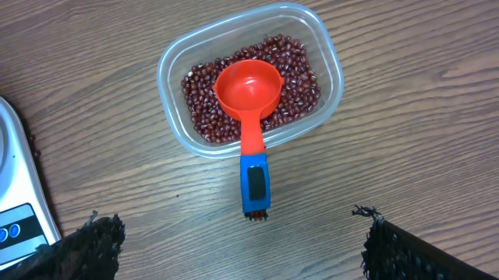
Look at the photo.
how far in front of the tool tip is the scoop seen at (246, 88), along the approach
About 19 cm.
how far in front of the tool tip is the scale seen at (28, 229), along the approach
About 14 cm.
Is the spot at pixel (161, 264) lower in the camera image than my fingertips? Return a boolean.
True.
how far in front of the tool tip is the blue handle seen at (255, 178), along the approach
About 10 cm.
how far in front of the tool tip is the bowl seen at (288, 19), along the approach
About 19 cm.
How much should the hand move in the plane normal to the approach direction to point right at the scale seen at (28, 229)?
It's 24 cm left and 13 cm down.
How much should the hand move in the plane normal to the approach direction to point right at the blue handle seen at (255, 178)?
Go 1 cm right and 4 cm down.
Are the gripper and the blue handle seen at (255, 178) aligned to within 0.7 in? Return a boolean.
false
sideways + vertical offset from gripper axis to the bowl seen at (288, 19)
Move 4 cm right and 8 cm up.
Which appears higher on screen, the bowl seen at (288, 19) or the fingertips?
The bowl seen at (288, 19) is higher in the image.
